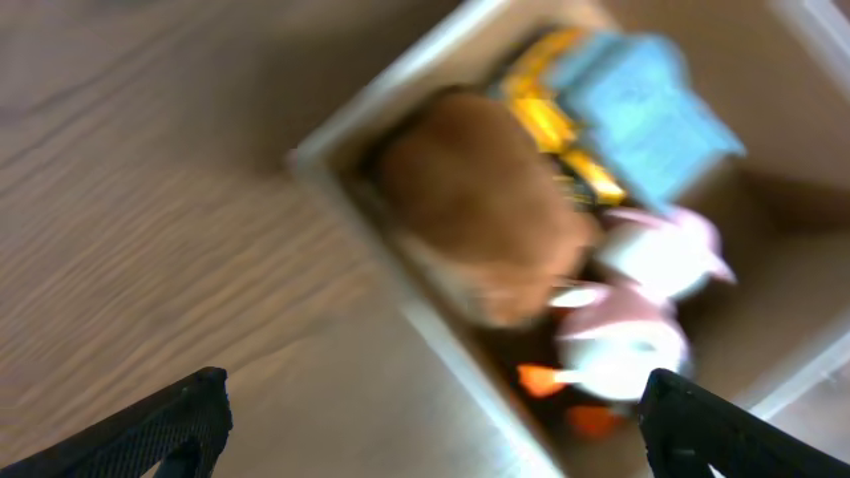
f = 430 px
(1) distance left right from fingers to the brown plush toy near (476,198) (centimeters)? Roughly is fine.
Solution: right by 2
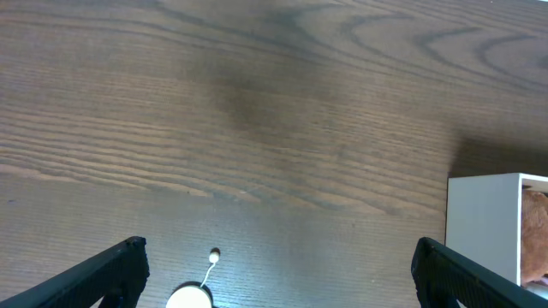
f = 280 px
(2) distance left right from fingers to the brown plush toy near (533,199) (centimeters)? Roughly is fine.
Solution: right by 28
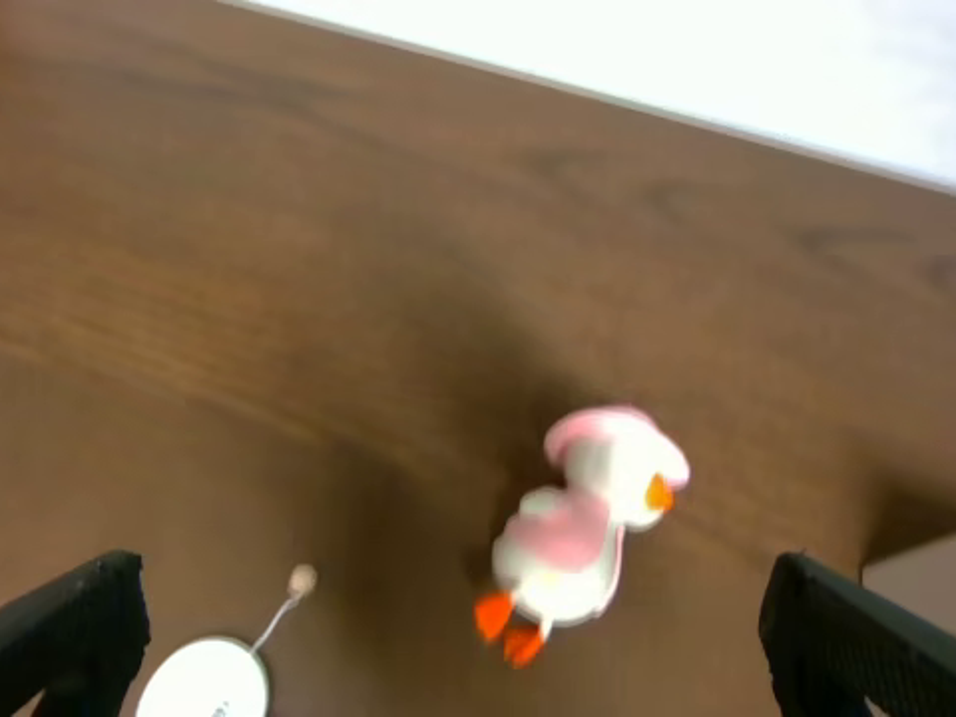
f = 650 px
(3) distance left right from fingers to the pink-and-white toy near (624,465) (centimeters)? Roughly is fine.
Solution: right by 8
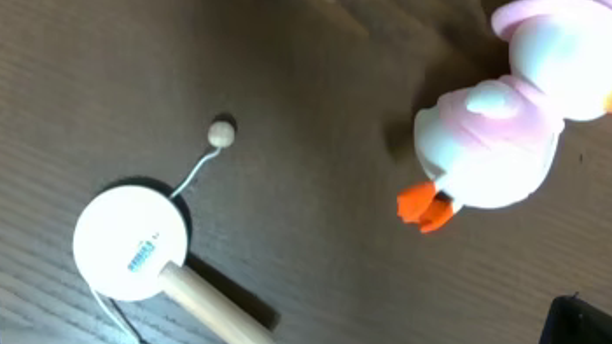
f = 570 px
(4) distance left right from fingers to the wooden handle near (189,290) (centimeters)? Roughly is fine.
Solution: left by 3
